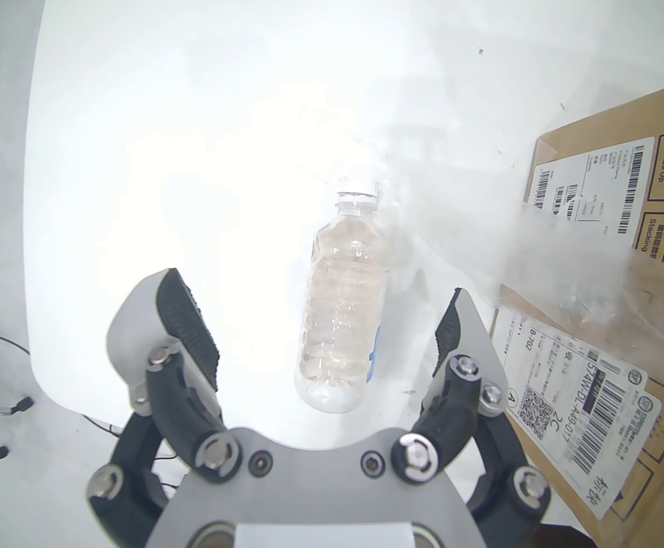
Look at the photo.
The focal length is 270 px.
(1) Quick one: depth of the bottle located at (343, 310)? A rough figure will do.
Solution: Approx. 0.19 m
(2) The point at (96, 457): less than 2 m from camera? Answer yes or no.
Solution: Yes
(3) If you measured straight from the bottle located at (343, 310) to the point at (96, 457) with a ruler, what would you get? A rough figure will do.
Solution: Approx. 1.58 m
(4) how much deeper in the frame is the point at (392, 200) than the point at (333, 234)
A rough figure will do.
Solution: Approx. 0.05 m
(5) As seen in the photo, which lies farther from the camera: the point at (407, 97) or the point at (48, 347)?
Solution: The point at (48, 347)
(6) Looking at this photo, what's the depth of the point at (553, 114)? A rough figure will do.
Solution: Approx. 0.21 m
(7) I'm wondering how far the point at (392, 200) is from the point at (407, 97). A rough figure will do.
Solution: Approx. 0.08 m
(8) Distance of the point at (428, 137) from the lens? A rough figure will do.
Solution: Approx. 0.22 m
